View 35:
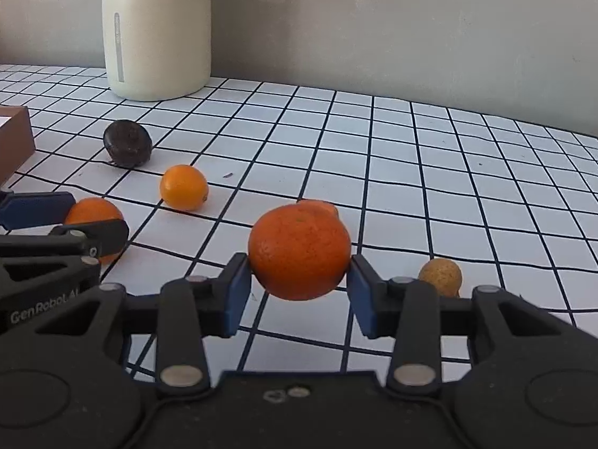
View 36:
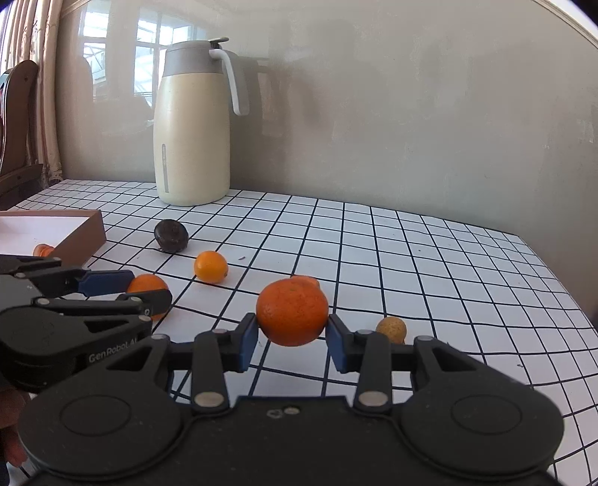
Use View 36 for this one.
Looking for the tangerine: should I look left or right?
left
